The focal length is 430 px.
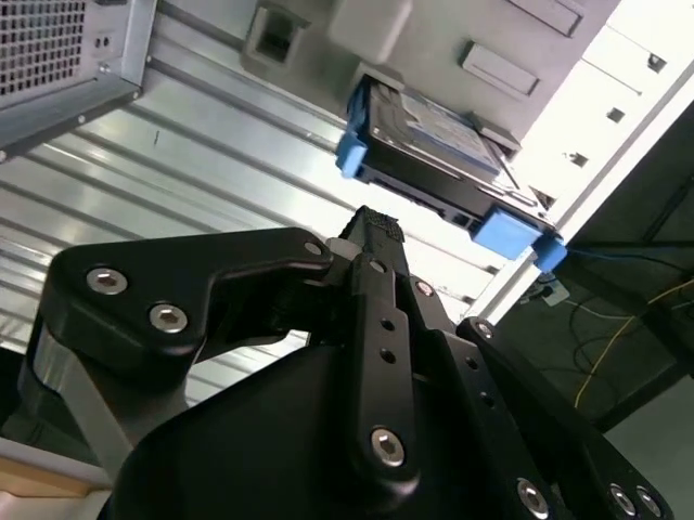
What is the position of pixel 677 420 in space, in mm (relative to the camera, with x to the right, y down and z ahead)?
(1162, 575, 1487)

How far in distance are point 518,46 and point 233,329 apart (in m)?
0.288

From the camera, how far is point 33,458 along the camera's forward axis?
885 mm

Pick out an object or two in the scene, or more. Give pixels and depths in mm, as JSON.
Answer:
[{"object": "disk", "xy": [433, 146], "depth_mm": 210}]

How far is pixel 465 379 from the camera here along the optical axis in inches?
3.51

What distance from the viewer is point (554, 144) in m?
0.336

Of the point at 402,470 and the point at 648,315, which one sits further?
the point at 648,315

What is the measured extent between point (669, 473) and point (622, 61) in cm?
169.7

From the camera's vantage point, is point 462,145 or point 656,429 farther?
point 656,429

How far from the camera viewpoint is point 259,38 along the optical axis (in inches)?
10.63

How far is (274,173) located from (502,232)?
21.4cm

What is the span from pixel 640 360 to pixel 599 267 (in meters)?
0.496

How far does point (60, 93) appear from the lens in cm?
24.8

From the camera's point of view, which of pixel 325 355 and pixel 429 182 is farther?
pixel 429 182

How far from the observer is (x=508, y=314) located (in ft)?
4.749

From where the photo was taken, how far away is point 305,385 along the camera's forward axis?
0.262 ft

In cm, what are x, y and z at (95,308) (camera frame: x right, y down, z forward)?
(-4.0, 0.8, 6.8)

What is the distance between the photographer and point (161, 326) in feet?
0.232
